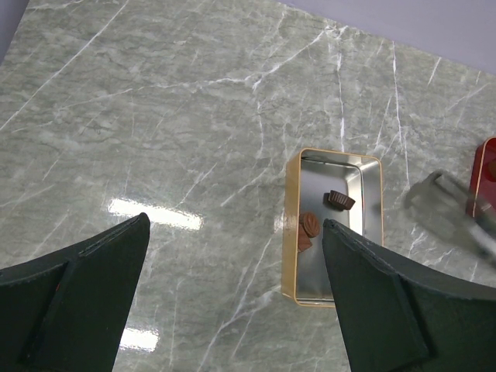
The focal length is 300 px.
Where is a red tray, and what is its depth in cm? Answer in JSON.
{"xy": [483, 182], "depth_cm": 48.3}
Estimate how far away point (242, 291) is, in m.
0.381
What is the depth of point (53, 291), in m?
0.077
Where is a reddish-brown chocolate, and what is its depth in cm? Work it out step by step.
Location: (308, 220)
Opposite edges: (304, 213), (316, 236)
Size in the image = √((316 − 304)² + (236 − 213)²) = 26 px
True size ≈ 3.4 cm
Depth = focal length × true size ÷ size in the image = 300 × 3.4 ÷ 26 = 39.2 cm
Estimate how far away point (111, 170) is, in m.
0.380
